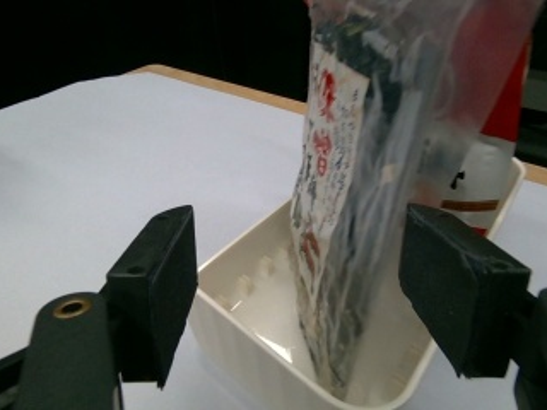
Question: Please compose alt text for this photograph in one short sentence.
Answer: A robotic gripper is poised around a clear plastic package standing in a cream container.

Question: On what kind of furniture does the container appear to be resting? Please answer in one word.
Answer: Table

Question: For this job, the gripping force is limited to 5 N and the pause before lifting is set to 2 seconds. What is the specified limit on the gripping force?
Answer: The gripping force is limited to 5 N.

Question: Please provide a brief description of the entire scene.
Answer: Two black gripper fingers are positioned on either side of a clear plastic package that stands in a cream-coloured container. The package has a white label with red markings and dark contents, and a red and white item is partly visible behind it. The container rests on a white surface, and the background is dark.

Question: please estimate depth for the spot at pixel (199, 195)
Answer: 39.6 cm

